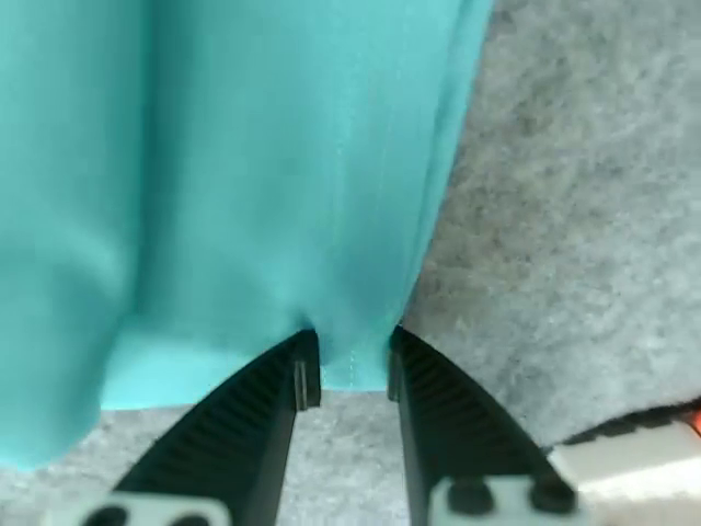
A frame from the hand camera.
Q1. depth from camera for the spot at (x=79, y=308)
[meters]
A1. Looks like 0.096 m.

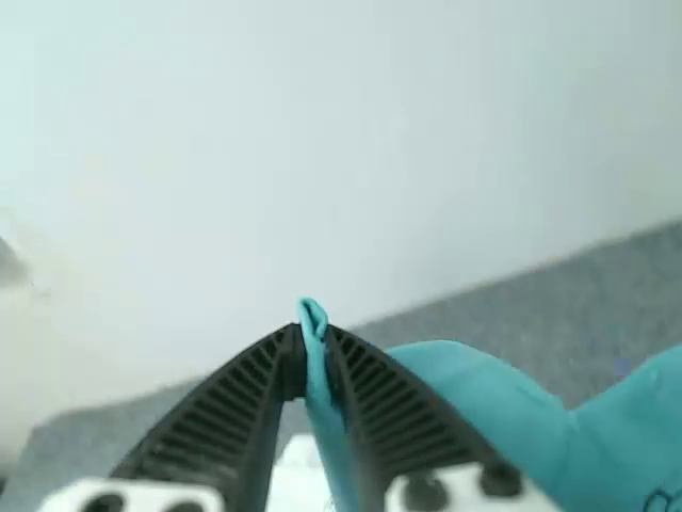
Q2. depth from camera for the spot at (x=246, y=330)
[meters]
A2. Looks like 0.644 m.

